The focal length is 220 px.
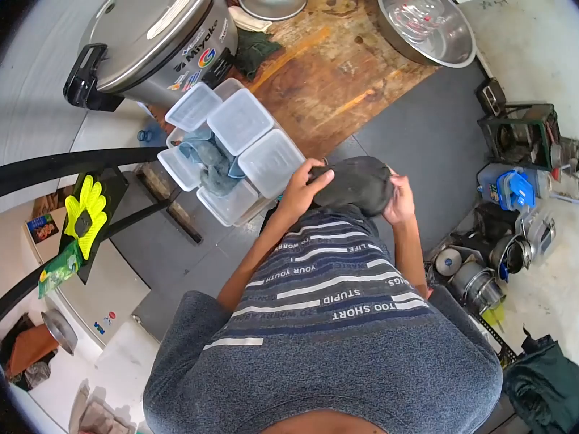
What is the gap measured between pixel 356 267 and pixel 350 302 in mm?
71

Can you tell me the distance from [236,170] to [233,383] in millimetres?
554

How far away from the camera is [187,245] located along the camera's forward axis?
1.513m

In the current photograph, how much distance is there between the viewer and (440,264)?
4.807 ft

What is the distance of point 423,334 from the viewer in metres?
0.176

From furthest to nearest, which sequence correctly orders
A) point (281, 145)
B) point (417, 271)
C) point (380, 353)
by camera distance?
point (281, 145)
point (417, 271)
point (380, 353)

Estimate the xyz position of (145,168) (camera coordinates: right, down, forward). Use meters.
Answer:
(-1.075, -0.356, 1.375)

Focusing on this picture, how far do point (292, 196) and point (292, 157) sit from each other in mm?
192

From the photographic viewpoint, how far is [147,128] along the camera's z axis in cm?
88.7

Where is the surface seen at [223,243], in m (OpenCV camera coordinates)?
(-0.461, 0.182, 1.507)

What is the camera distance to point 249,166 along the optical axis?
569 mm

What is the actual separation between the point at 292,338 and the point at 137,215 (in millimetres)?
1348

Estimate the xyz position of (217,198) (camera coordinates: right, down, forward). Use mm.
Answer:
(-202, -52, 600)

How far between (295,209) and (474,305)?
142.4 cm

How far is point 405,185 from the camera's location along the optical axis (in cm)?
37.9

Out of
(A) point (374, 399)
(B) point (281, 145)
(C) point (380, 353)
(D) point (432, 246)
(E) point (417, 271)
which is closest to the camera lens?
(A) point (374, 399)

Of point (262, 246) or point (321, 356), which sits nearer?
point (321, 356)

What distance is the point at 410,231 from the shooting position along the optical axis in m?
0.406

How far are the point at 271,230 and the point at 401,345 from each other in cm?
29.1

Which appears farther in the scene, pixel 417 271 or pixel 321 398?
pixel 417 271

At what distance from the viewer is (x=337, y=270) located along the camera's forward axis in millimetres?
298

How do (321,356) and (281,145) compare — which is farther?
(281,145)

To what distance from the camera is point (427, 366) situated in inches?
5.59
